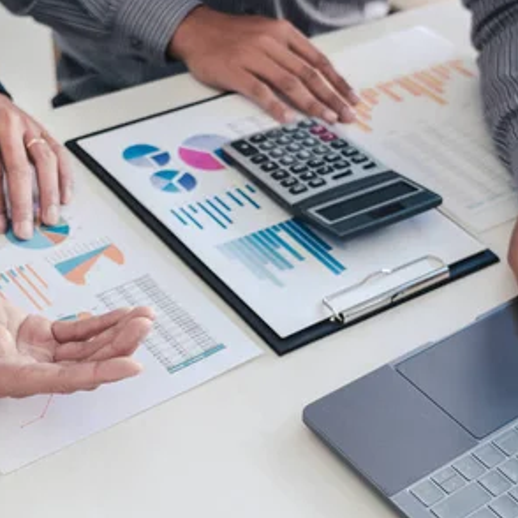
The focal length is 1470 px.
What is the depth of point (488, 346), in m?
1.015
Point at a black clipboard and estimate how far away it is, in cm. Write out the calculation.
Location: (235, 298)
Opposite edges: (66, 143), (495, 263)
Apparent span = √((495 - 66)² + (263 - 143)²) = 445 px
Physical span ≈ 31.7 cm
Depth = focal length × physical span / apparent span = 1470 × 31.7 / 445 = 104.7 cm
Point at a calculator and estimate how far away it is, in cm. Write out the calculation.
Location: (326, 178)
Opposite edges: (224, 145), (436, 207)
Apparent span = √((436 - 224)² + (207 - 145)²) = 221 px
Physical span ≈ 17.0 cm
Depth = focal length × physical span / apparent span = 1470 × 17.0 / 221 = 113.1 cm
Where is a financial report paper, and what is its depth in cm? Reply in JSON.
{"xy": [69, 295], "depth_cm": 103.3}
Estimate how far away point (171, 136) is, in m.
1.205
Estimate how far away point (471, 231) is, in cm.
113.1
